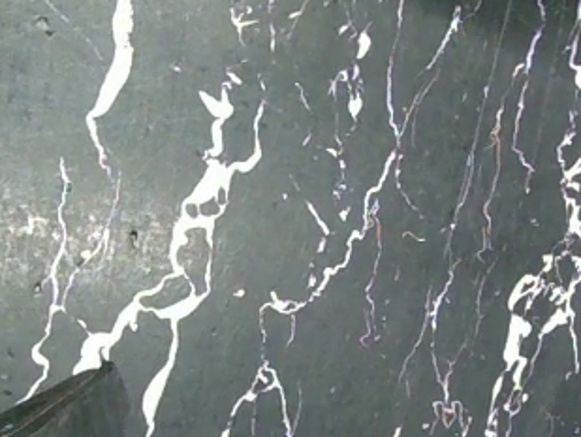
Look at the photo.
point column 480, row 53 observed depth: 33.5 centimetres
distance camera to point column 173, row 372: 29.7 centimetres
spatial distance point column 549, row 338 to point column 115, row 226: 25.2 centimetres
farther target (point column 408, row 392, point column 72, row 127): point column 408, row 392
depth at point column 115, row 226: 27.0 centimetres
